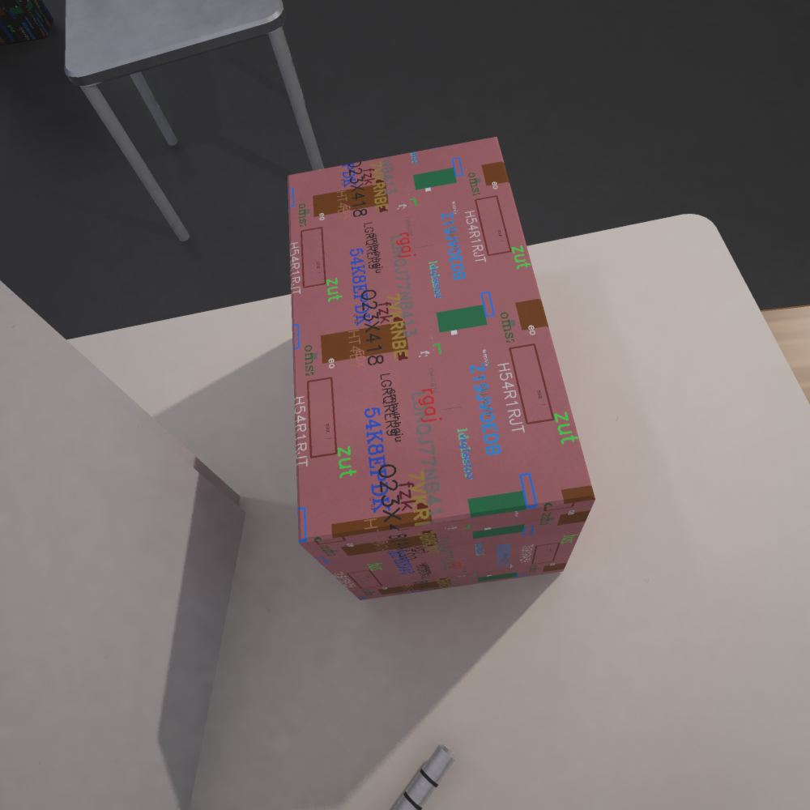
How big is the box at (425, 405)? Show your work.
Real span ≈ 14.2 cm
Edge pixels: (380, 158), (459, 585)
Apparent span = √((459 - 380)² + (585 - 158)²) = 434 px
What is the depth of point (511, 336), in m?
0.163
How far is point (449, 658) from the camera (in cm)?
20.1
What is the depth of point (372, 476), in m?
0.150
